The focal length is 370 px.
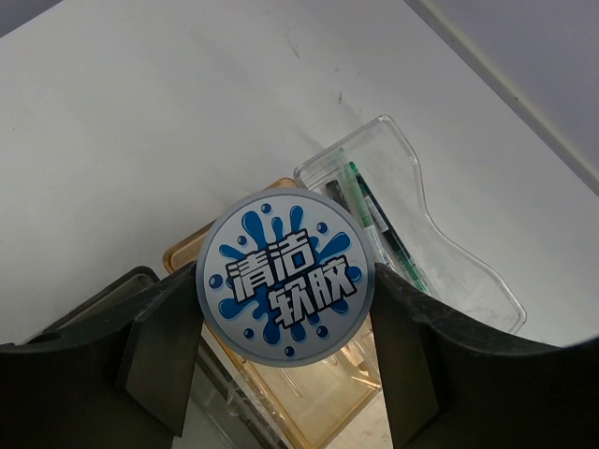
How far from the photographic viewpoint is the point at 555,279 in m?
0.324

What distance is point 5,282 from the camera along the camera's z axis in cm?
19.9

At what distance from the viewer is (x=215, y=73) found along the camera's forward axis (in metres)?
0.265

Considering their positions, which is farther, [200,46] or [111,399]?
[200,46]

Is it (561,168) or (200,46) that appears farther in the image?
(561,168)

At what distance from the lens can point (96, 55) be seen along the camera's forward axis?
0.792 feet

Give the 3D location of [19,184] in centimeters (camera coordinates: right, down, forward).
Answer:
(-16.5, -2.6, 21.1)

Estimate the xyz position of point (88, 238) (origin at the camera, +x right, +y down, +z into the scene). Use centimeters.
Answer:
(-12.7, 0.5, 21.7)

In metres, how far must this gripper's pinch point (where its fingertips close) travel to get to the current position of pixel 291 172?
0.129

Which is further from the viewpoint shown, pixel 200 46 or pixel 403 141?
pixel 403 141

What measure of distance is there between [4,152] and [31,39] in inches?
3.06

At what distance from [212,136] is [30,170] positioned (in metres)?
0.111

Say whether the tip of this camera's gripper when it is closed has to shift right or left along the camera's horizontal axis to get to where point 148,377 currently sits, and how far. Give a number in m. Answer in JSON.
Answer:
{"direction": "left", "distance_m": 0.031}

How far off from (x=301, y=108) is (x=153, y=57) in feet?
0.361

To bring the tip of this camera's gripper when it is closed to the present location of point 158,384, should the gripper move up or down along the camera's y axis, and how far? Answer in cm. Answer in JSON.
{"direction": "down", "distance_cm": 2.4}

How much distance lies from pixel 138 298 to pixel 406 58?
1.033 ft

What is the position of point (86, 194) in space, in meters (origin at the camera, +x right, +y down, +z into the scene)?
(-0.131, -0.022, 0.221)

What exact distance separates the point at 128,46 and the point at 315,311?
235mm

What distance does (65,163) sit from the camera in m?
0.221

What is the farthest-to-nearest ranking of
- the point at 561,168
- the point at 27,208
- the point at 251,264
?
the point at 561,168, the point at 27,208, the point at 251,264

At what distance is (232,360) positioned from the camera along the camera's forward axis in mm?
217

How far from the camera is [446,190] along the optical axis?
308 millimetres

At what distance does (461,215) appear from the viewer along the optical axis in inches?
12.09

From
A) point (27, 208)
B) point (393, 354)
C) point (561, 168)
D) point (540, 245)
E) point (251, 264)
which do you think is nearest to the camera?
point (393, 354)

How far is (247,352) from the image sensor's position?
11.8cm

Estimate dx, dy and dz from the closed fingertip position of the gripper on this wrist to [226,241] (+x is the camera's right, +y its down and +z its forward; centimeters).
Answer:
(-1.9, -1.2, -2.7)

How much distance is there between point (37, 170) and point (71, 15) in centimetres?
11.1
